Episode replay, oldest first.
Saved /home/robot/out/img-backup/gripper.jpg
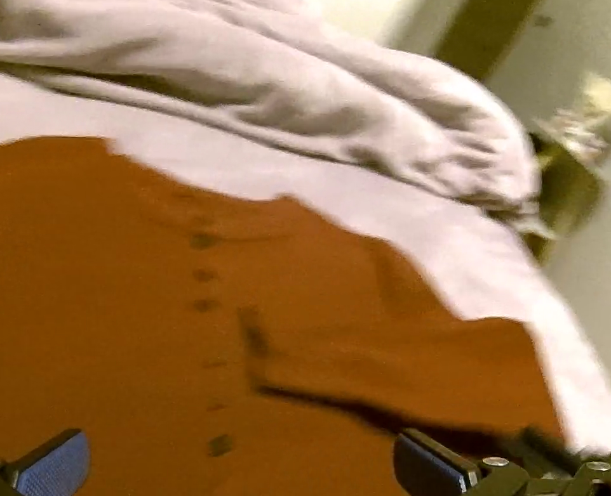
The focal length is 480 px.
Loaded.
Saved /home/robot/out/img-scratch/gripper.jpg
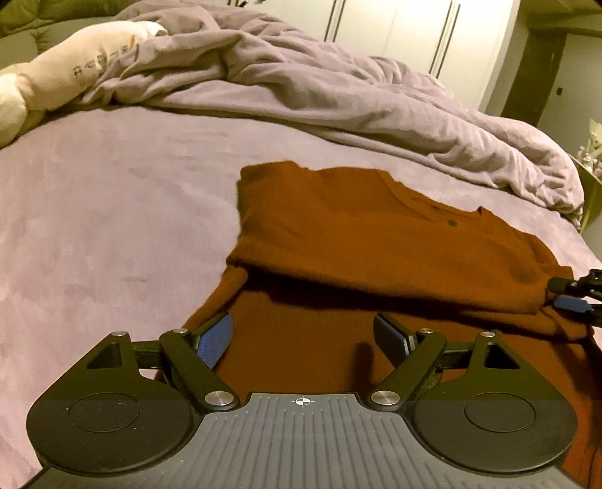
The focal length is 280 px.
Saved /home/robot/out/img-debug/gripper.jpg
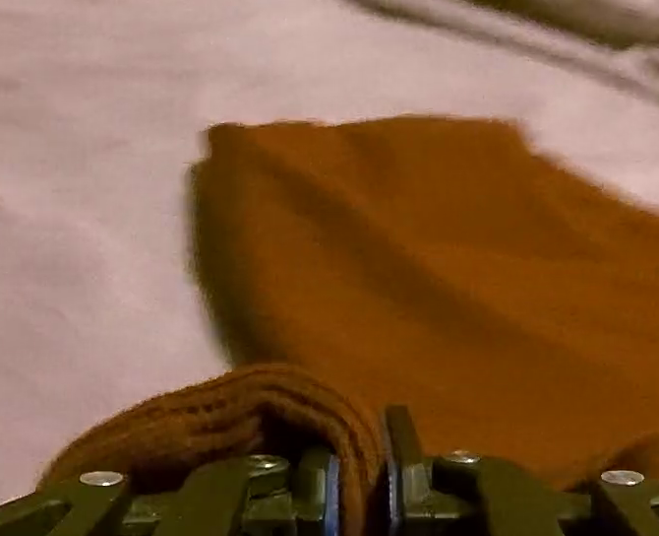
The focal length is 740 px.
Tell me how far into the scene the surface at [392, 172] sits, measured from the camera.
About 13.1 inches.
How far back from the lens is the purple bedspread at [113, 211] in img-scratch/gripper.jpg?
About 9.2 inches.
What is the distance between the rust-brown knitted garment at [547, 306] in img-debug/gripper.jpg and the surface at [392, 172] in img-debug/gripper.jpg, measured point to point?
About 3.7 inches.
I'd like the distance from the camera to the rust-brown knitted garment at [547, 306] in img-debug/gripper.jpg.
About 11.4 inches.
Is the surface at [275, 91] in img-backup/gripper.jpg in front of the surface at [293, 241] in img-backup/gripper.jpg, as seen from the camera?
Nope.
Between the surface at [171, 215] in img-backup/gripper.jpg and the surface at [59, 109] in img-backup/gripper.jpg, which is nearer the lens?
The surface at [171, 215] in img-backup/gripper.jpg.
